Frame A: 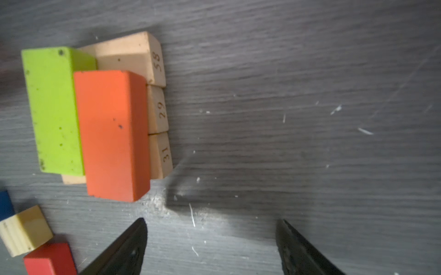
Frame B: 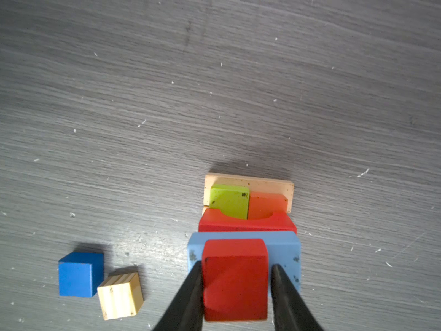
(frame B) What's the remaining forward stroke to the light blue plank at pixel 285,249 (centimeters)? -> around 0.6 cm
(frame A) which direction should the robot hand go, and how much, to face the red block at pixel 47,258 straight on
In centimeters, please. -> left by 13.0 cm; down by 4.8 cm
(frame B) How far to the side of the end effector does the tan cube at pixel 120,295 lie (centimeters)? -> left by 10.8 cm
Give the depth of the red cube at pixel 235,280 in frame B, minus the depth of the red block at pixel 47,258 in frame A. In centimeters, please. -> -4.1 cm
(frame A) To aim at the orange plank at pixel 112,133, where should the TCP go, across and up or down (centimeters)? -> left by 4.6 cm; up by 5.7 cm
